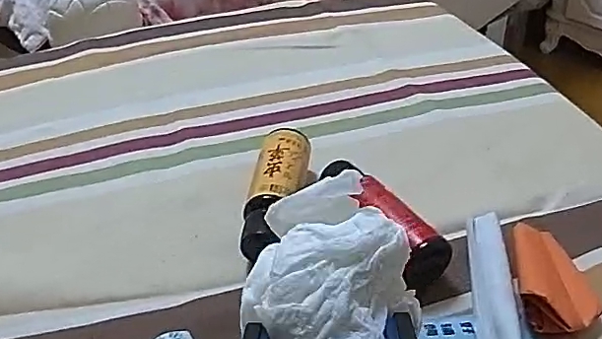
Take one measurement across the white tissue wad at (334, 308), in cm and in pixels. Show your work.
Physical size ≈ 2.9 cm
Endpoints: (254, 265), (383, 335)
Apparent size = √((383 − 254)² + (335 − 265)²) = 147 px
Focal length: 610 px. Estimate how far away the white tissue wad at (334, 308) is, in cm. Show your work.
Distance from the camera = focal length × physical size ÷ apparent size = 610 × 2.9 ÷ 147 = 12.0 cm
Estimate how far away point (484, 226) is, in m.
0.243
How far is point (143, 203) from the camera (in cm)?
27.6
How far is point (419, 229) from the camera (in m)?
0.230
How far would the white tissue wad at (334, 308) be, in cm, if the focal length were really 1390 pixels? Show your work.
Distance from the camera = focal length × physical size ÷ apparent size = 1390 × 2.9 ÷ 147 = 27.4 cm
